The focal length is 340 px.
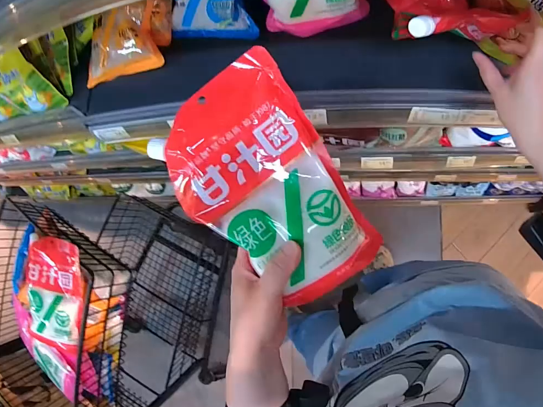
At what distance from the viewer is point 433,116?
0.39m

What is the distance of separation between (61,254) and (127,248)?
759 mm

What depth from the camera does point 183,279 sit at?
4.045 ft

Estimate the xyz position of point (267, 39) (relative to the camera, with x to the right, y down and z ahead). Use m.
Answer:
(-0.011, -0.224, 0.428)

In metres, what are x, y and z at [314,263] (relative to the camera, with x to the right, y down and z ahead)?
(0.039, 0.056, 0.305)

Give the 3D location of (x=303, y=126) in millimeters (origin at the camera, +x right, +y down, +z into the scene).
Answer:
(28, -69, 295)

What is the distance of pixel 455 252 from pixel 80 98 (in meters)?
1.46

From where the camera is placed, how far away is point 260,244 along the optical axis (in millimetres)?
297

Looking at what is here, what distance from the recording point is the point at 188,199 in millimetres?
306

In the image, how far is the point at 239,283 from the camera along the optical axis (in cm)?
32.7

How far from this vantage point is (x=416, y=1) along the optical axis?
32.8 centimetres

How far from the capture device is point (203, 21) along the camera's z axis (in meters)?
0.42

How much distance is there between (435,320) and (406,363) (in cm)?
6.0

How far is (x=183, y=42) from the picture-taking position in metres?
0.45

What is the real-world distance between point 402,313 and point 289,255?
17.8 cm

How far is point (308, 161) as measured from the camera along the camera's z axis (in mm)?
299

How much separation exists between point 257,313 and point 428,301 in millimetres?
207
